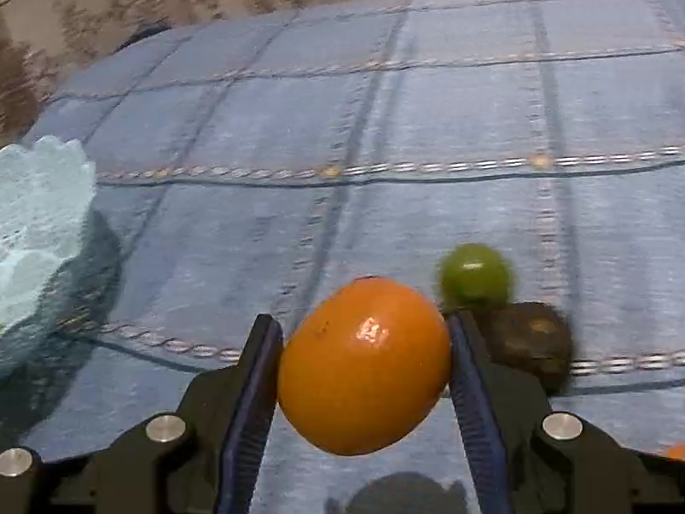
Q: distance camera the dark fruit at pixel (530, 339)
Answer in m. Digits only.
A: 0.187
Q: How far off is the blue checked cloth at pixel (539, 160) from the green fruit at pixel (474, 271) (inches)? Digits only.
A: 4.4
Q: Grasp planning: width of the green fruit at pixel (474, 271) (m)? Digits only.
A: 0.033
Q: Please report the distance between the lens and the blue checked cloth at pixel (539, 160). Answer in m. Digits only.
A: 0.292
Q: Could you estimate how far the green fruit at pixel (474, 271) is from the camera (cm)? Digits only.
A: 21.1
